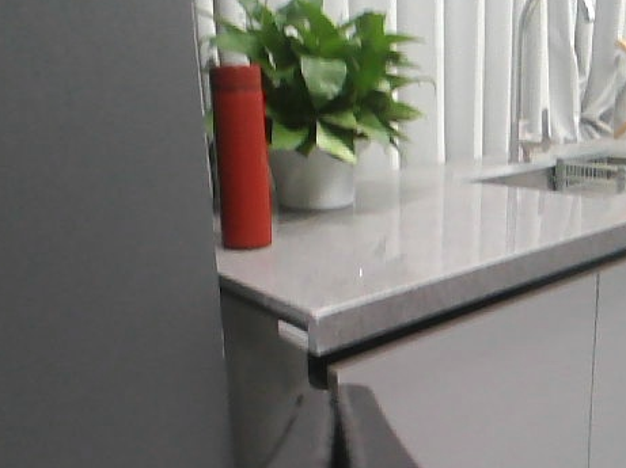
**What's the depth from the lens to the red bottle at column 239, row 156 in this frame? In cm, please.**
89.3 cm

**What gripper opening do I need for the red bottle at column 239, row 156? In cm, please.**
6.8 cm

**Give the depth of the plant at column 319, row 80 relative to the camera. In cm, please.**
104.4 cm

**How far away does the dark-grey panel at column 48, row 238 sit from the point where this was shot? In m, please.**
0.507 m

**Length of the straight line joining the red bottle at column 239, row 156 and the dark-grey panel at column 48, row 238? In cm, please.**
41.2 cm

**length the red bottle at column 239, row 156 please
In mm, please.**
249 mm

